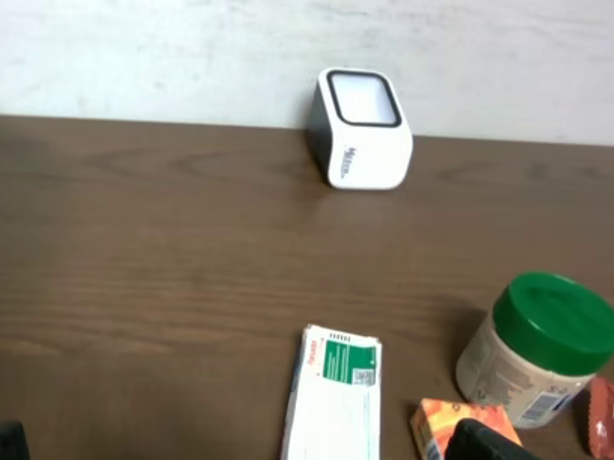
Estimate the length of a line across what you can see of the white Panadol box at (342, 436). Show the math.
Real span ~ 5.3 cm
Opposite edges: (286, 428), (378, 441)
Apparent span = sqrt((378 - 286)**2 + (441 - 428)**2) = 93 px
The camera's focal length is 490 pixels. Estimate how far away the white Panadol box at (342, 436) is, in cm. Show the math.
Distance = focal length * real span / apparent span = 490 * 5.3 / 93 = 27.9 cm
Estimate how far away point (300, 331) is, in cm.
36.6
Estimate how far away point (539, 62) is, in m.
0.609
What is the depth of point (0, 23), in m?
0.511
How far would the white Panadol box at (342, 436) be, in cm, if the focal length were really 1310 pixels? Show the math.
Distance = focal length * real span / apparent span = 1310 * 5.3 / 93 = 74.7 cm
